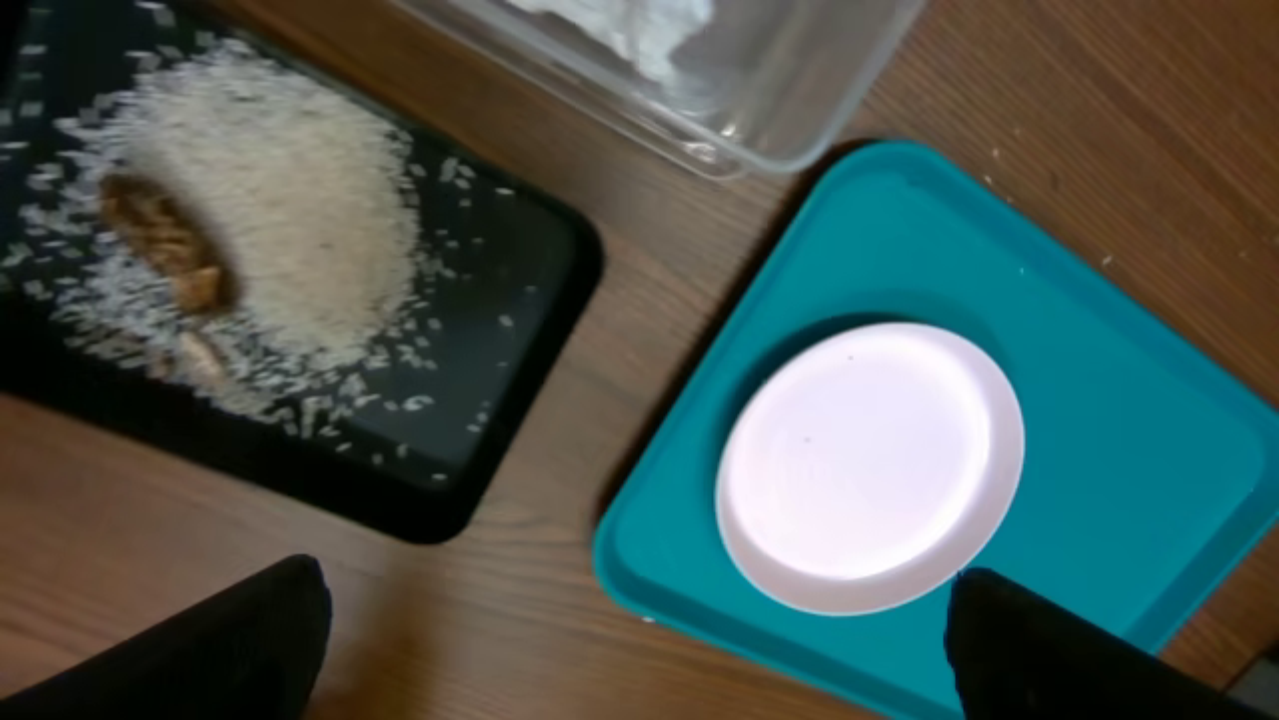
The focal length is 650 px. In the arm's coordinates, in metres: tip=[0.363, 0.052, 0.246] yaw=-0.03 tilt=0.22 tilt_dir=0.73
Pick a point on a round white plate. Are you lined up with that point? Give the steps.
Round white plate: pixel (876, 441)
Where the gripper would land: (562, 281)
Offset right in the picture ≈ 0.177 m
Offset up in the picture ≈ -0.095 m
Picture right, in the arm's axes = (cos(yaw), sin(yaw)) = (cos(-0.03), sin(-0.03)) = (1.000, -0.030)
Picture up, in the arm's axes = (-sin(yaw), cos(yaw)) = (0.030, 1.000)
Move = offset right * picture right + offset up * picture up = 0.177 * (1.000, -0.030) + (-0.095) * (0.030, 1.000) = (0.174, -0.100) m
Goal = tip + move = (0.363, 0.052) + (0.174, -0.100) = (0.537, -0.048) m
Distance to move = sqrt(0.174^2 + (-0.100)^2) = 0.201 m
Lined up (within 0.02 m)? 0.201 >= 0.02, so no
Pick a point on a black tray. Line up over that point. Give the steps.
Black tray: pixel (526, 279)
Where the gripper would land: (562, 281)
Offset right in the picture ≈ -0.018 m
Offset up in the picture ≈ 0.001 m
Picture right, in the arm's axes = (cos(yaw), sin(yaw)) = (cos(-0.03), sin(-0.03)) = (1.000, -0.030)
Picture up, in the arm's axes = (-sin(yaw), cos(yaw)) = (0.030, 1.000)
Move = offset right * picture right + offset up * picture up = -0.018 * (1.000, -0.030) + 0.001 * (0.030, 1.000) = (-0.018, 0.002) m
Goal = tip + move = (0.363, 0.052) + (-0.018, 0.002) = (0.345, 0.054) m
Distance to move = sqrt((-0.018)^2 + 0.002^2) = 0.018 m
Lined up before the move (within 0.02 m)? 0.018 < 0.02, so yes
